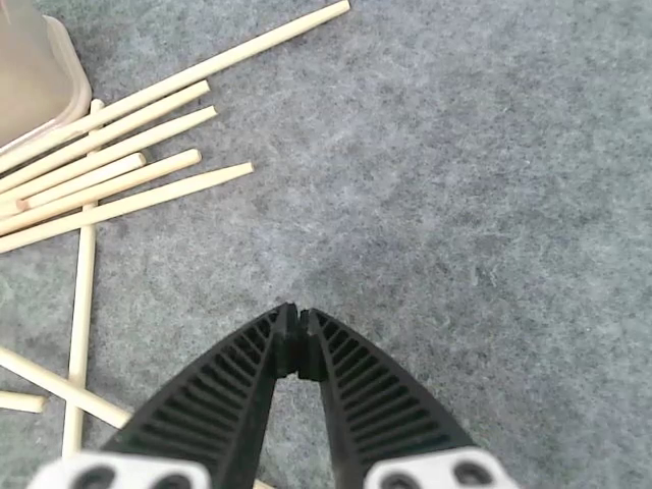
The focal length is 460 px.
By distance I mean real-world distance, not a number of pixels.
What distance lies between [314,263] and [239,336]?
5.8cm

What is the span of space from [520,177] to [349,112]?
0.069 meters

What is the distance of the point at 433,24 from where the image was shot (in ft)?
0.616

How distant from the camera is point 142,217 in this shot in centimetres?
18.4

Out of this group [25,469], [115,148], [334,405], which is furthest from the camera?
[115,148]

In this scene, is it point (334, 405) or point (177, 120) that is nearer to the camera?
point (334, 405)

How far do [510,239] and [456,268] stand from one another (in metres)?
0.021

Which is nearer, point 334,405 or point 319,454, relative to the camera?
point 334,405

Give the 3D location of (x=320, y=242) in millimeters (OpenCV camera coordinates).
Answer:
(-6, -1, 168)

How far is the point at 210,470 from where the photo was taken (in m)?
0.075

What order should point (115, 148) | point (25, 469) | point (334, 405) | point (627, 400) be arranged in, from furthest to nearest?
point (115, 148), point (25, 469), point (627, 400), point (334, 405)

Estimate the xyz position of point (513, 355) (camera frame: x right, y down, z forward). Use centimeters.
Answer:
(5.6, 3.5, 14.6)

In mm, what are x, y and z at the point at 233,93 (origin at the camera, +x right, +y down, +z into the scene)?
(-43, -64, 195)

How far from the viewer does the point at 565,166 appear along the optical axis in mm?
162

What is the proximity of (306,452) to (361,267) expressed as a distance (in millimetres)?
63

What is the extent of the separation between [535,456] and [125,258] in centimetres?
15.9

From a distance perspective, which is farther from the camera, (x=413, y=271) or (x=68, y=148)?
(x=68, y=148)

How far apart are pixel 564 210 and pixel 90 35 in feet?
0.735

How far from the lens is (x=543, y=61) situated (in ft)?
0.574

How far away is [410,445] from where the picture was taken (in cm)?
8.1

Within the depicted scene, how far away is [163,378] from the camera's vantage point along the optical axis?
16.3cm

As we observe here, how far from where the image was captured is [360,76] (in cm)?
18.6

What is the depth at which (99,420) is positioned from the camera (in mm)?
163
